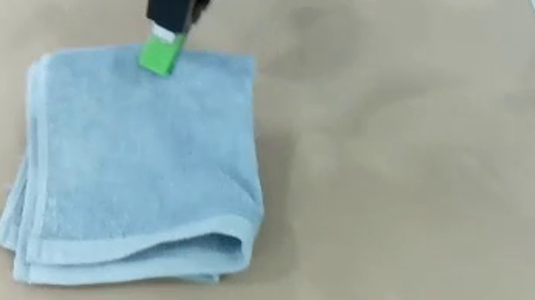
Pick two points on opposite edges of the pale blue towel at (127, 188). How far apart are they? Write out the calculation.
Physical size: about 16.5 cm
Edge pixels: (123, 45), (131, 280)
Size in pixels = sqrt((131 - 123)^2 + (280 - 45)^2) = 235 px
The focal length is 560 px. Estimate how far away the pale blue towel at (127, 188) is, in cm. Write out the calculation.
Distance from the camera = focal length * physical size / size in pixels = 560 * 16.5 / 235 = 39.3 cm
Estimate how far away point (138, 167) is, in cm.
37.0
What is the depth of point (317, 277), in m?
0.376
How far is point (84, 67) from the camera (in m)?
0.378
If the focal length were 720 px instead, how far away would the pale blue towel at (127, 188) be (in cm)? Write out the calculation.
Distance from the camera = focal length * physical size / size in pixels = 720 * 16.5 / 235 = 50.6 cm
